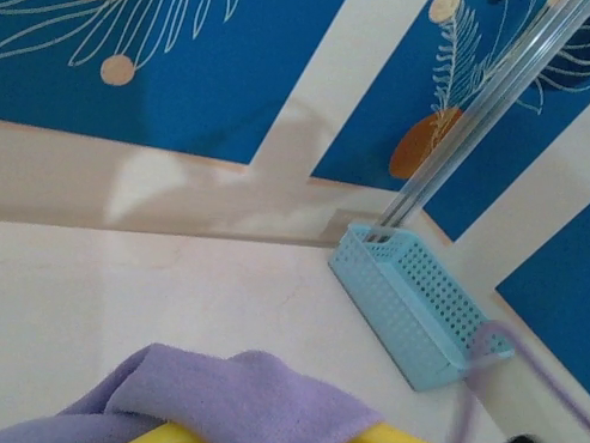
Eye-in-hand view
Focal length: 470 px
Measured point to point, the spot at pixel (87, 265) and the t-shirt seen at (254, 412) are 53.8 centimeters apart.
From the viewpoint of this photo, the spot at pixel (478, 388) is 83.3 centimeters away.
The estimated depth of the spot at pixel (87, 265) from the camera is 55.3 centimeters.
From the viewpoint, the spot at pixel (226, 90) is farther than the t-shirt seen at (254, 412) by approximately 50.6 centimeters.
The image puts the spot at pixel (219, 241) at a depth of 73.2 centimeters.
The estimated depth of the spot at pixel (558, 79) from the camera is 78.7 centimeters.
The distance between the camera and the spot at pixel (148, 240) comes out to 64.7 centimeters.
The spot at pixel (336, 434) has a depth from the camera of 7.1 centimeters.
